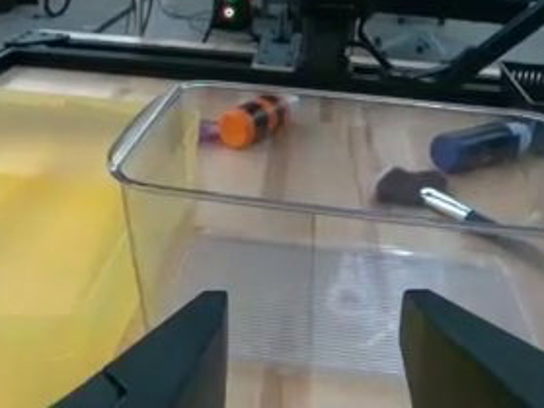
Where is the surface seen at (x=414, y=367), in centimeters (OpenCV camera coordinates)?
(2.3, 2.6, 10.1)

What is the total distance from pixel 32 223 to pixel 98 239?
0.051 m

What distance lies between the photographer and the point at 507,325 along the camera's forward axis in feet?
0.973

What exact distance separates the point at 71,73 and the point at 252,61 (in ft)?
0.694

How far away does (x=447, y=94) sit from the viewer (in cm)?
72.2

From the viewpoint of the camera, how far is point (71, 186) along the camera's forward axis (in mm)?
478

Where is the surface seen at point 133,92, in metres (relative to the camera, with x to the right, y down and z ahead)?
(-0.150, -0.120, 0.682)

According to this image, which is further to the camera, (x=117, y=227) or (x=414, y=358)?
(x=117, y=227)

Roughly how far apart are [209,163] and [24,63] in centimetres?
34.6

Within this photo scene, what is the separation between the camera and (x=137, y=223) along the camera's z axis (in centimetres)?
28.8

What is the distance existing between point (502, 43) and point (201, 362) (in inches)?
27.39

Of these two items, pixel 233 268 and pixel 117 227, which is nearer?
pixel 233 268

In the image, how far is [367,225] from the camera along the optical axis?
27.5 centimetres

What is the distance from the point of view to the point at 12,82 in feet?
2.245

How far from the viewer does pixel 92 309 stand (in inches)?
10.30

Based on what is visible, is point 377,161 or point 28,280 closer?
point 28,280

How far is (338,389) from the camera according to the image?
31.0 cm

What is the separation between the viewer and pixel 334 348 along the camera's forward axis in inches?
12.56

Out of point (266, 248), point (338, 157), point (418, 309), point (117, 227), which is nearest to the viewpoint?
point (418, 309)

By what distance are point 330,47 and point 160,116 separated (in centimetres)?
40.4

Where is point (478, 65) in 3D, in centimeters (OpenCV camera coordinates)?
(23.0, -15.5, 70.6)

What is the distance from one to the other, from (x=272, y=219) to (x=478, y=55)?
510 millimetres

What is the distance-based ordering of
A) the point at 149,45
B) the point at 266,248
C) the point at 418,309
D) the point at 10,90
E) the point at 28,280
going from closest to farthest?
the point at 418,309 < the point at 266,248 < the point at 28,280 < the point at 10,90 < the point at 149,45
